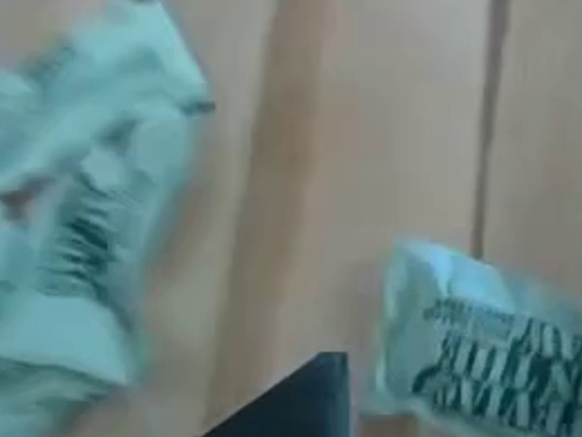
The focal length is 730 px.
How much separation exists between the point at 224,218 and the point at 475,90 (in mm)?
53

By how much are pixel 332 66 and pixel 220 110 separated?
23mm

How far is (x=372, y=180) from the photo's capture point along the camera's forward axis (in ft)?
0.44

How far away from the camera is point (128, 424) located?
0.427ft

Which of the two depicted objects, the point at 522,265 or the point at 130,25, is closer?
the point at 522,265

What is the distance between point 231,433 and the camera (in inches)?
3.17

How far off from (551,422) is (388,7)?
0.283 ft

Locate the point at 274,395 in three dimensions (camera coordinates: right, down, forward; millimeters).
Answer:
(-2, 22, 92)

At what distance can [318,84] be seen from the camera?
145 millimetres

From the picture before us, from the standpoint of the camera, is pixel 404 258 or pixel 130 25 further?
pixel 130 25

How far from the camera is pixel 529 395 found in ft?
0.35

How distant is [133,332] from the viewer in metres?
0.13

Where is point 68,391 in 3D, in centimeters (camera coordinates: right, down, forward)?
(-3.5, 2.8, 12.4)

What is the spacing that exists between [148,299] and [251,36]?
5.6 centimetres

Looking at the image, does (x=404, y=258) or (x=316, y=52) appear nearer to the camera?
(x=404, y=258)

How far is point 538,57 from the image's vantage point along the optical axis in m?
0.14

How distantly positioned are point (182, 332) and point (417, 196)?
48 millimetres

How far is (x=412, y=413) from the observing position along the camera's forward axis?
0.11 meters

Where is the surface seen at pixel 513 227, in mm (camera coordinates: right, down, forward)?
(39, 1, 124)

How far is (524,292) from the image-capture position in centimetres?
11.3

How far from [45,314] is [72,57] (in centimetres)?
5.6
